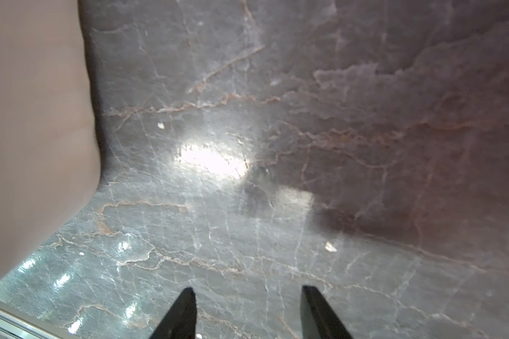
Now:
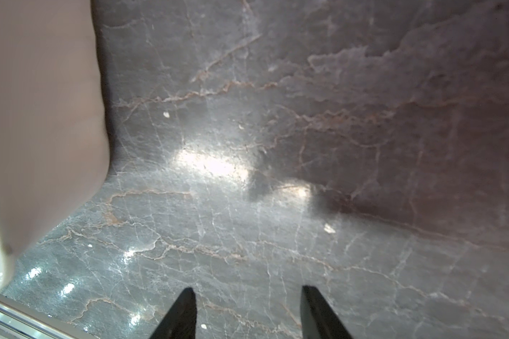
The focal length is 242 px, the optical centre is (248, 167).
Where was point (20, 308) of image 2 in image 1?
[11, 311]
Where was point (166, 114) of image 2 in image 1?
[161, 126]
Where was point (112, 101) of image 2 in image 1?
[102, 109]
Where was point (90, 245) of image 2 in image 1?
[82, 253]
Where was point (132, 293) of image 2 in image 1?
[126, 302]
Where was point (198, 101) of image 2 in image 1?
[194, 112]
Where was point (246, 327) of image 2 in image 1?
[242, 338]
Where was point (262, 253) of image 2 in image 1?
[260, 268]
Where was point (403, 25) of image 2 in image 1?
[418, 42]
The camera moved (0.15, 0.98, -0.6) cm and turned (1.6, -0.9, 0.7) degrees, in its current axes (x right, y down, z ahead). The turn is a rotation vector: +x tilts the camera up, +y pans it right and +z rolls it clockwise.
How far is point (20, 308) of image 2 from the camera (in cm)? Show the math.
Match in image 1: (11, 311)
Lens distortion: small, but non-square pixels can throw off triangulation
Depth by eye ~ 26.3 cm
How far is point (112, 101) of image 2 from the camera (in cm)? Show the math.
Match in image 1: (102, 109)
Lens distortion: small
With the camera's turn undone = (102, 109) rotated by (-1.6, 0.9, -0.7) degrees = (107, 118)
Shift in y = 118 - 101 = 17 px
Pixels from centre = 118 - 167 = -49 px
Depth = (focal length * move down - pixels from centre * move ahead) / shift = (242 * 0.98 - (-49) * (-0.6)) / 17 = (237.16 - 29.4) / 17 = 207.76 / 17 = 12.2 cm
